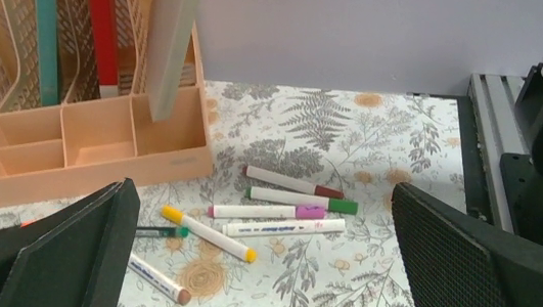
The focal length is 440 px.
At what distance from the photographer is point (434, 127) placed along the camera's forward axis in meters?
0.577

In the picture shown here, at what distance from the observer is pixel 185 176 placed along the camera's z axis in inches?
20.70

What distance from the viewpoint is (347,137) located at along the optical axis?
574 mm

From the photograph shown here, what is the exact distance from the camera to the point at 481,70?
683 mm

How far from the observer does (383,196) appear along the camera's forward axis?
1.578ft

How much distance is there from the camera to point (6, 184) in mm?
492

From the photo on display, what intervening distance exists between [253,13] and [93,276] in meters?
0.661

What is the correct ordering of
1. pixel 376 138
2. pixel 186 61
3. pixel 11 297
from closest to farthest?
1. pixel 11 297
2. pixel 376 138
3. pixel 186 61

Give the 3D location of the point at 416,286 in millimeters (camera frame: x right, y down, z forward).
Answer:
(41, 37, 125)

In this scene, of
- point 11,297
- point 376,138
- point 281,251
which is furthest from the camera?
point 376,138

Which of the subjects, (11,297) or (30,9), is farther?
(30,9)

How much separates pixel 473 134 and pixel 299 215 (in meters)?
0.273

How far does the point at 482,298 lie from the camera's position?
8.7 cm

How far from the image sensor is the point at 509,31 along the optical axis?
2.099 ft

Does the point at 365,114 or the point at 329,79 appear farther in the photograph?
the point at 329,79

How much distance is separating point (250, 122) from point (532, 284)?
556mm

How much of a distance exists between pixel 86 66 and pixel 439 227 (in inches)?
24.89

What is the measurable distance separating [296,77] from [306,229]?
38.6 cm

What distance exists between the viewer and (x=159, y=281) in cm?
40.0

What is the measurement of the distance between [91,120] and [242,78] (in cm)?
33.0

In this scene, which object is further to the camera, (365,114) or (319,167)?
(365,114)

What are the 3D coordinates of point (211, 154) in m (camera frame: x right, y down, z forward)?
(-0.070, 0.000, 0.514)

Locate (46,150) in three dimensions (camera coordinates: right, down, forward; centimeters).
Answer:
(-26.0, -0.3, 50.3)
